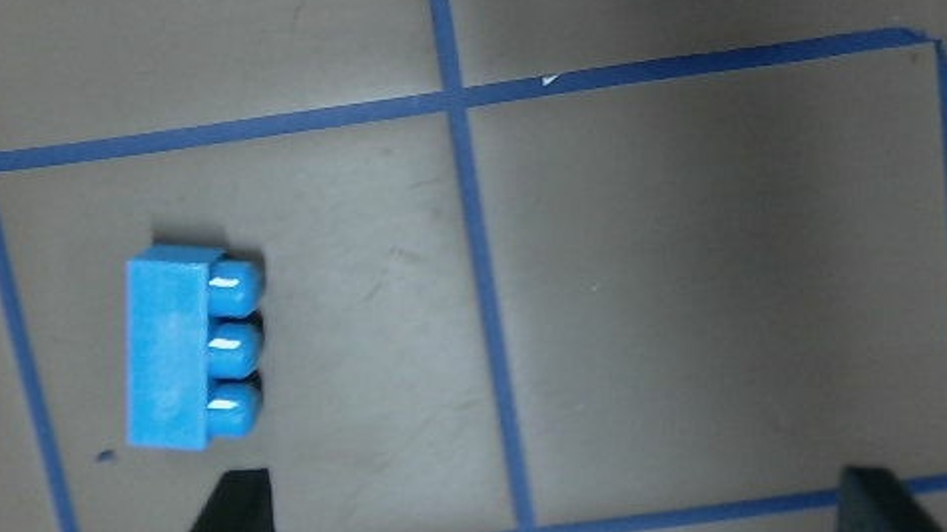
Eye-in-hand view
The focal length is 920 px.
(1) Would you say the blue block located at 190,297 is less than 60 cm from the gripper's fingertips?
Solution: Yep.
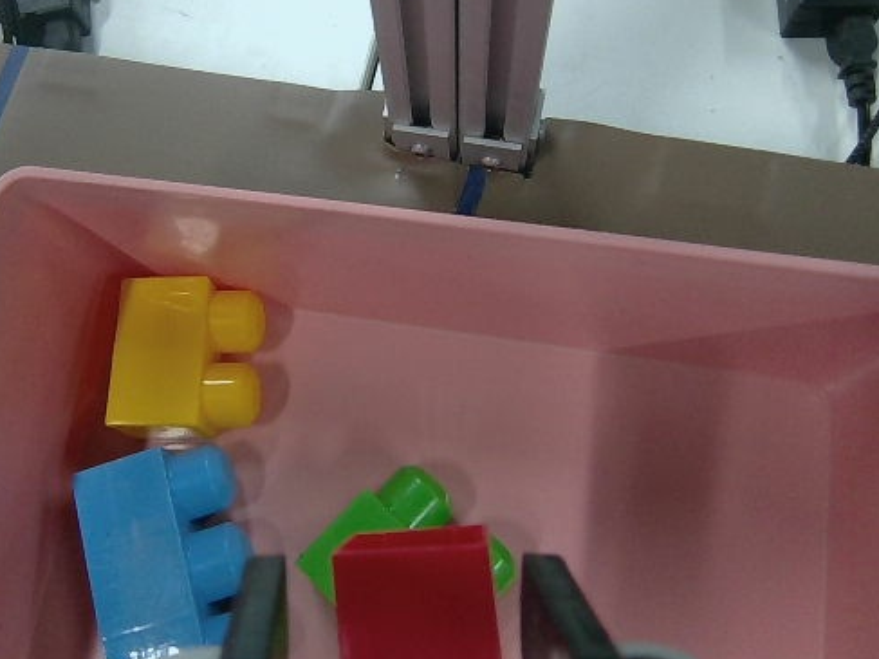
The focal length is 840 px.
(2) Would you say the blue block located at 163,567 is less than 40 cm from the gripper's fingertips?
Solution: Yep.
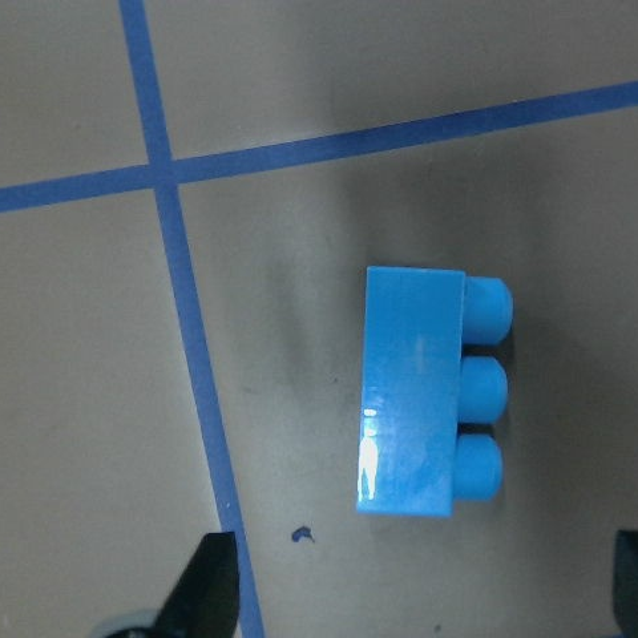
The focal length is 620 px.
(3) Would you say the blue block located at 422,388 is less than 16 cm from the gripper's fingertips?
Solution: Yep.
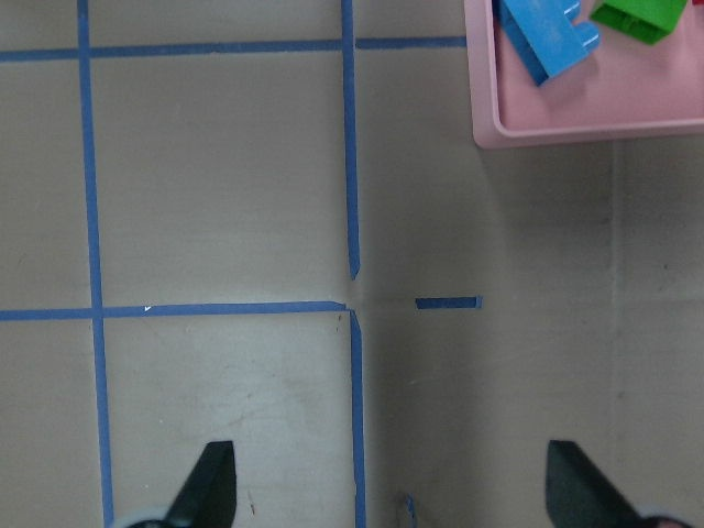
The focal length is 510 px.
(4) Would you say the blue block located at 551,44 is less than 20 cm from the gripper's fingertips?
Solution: Nope.
